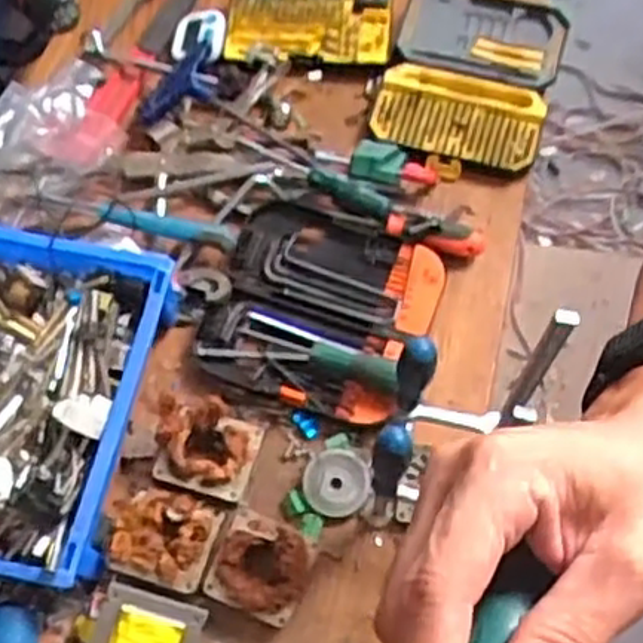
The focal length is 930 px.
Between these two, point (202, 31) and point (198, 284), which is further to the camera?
point (202, 31)

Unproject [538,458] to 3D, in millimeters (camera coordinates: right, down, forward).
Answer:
(60, 38, 256)

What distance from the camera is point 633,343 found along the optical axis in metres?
0.344

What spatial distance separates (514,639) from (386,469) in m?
0.504

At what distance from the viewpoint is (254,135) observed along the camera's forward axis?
1.079m

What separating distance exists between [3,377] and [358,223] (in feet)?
1.282

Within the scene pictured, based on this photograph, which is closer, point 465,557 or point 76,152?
point 465,557

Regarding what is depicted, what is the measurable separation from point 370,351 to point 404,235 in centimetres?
13.7

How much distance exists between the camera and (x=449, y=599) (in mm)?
235

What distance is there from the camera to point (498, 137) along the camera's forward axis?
1.064 meters

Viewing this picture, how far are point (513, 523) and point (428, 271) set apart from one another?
0.729m

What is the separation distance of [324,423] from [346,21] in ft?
1.691

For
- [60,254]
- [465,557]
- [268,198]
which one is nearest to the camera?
[465,557]

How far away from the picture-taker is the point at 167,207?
40.93 inches

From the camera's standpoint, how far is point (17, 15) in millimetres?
1057

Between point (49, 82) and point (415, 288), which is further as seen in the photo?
point (49, 82)

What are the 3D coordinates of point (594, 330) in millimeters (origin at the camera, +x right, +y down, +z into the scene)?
(507, 17, 1716)

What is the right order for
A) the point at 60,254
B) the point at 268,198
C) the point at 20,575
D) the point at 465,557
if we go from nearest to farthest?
the point at 465,557 < the point at 20,575 < the point at 60,254 < the point at 268,198

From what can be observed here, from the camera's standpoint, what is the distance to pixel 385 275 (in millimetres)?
971

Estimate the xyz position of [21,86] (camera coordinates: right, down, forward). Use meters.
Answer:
(-0.330, -0.258, 1.051)

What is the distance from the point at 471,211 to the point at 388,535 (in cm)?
37.3

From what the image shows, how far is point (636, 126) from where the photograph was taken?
6.967 feet

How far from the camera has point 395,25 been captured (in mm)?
1130
